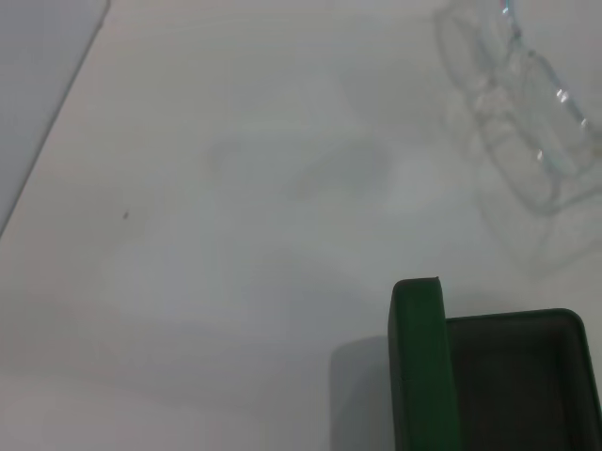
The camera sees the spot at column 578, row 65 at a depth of 32cm.
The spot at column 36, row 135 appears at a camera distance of 34cm.
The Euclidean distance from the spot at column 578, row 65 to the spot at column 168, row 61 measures 24cm.
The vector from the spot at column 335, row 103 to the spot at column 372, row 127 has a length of 3cm.
